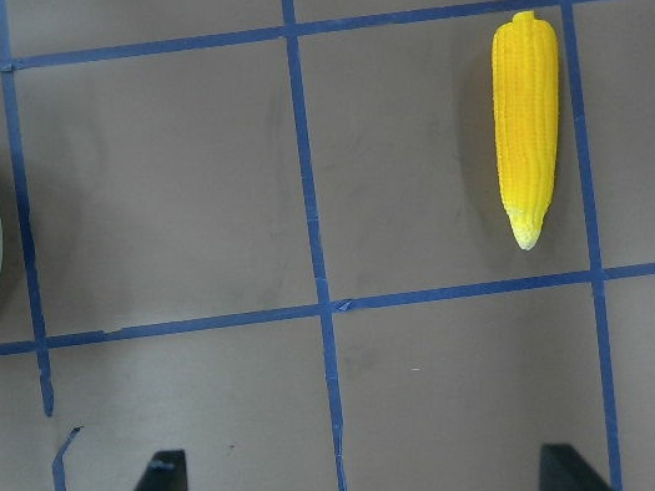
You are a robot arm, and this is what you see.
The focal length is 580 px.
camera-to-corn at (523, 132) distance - 45.5 cm
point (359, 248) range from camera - 49.5 cm
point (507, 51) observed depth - 45.7 cm
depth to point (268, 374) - 49.5 cm
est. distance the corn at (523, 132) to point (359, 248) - 15.9 cm
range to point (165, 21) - 48.6 cm
